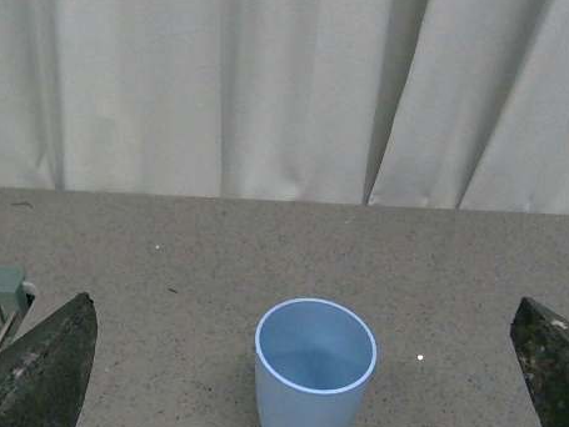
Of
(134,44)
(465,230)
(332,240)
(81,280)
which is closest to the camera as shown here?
(81,280)

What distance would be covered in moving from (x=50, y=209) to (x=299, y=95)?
1.097 ft

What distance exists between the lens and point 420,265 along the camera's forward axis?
580 millimetres

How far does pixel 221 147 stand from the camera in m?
0.63

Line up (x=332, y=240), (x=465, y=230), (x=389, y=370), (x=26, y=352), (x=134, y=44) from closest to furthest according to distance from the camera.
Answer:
(x=26, y=352) → (x=389, y=370) → (x=134, y=44) → (x=332, y=240) → (x=465, y=230)

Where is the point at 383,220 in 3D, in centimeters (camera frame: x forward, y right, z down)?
(65.1, 12.6, 0.9)

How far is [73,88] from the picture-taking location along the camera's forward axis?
1.861 ft

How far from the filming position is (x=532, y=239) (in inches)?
25.62

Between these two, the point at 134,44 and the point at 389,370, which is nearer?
the point at 389,370

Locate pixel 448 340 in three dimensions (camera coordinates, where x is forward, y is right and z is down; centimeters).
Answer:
(48.3, 15.6, 12.1)

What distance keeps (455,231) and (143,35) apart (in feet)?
1.46

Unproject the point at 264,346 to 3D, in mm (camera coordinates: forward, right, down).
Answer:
(336, -14, 90)

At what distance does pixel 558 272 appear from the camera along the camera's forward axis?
595 mm

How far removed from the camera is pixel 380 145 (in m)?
0.64

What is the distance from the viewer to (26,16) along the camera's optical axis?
1.765 ft

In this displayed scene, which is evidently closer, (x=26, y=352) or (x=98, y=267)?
(x=26, y=352)

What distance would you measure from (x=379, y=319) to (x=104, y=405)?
0.873ft

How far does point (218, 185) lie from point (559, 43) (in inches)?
16.76

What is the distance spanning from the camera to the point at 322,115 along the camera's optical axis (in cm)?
59.9

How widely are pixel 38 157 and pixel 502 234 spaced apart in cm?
60.6

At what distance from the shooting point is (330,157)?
63.2 centimetres

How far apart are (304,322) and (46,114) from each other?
1.436 ft

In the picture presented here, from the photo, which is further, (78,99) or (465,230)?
(465,230)
